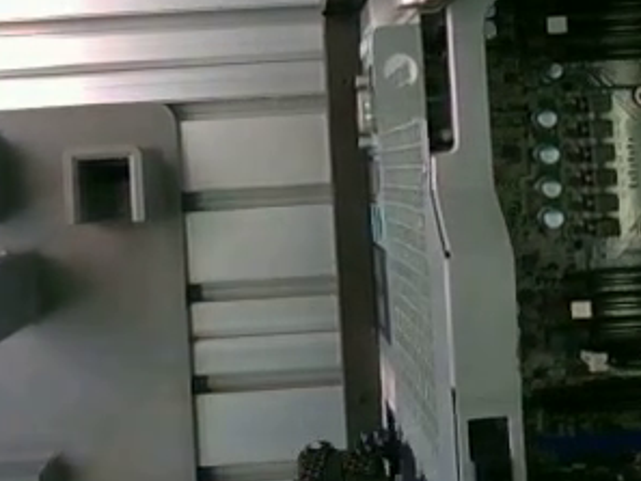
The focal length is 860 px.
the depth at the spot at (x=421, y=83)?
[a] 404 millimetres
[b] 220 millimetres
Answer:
[b]
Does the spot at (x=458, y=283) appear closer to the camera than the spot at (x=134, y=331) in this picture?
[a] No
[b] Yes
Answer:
[b]
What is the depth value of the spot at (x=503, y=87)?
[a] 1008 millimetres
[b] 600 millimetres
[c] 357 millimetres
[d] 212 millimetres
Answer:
[c]
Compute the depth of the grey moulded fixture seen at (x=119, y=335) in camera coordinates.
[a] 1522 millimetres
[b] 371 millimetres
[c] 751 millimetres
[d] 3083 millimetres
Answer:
[b]
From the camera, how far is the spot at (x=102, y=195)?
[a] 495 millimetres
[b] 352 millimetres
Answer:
[b]
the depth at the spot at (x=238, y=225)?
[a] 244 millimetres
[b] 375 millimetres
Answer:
[b]
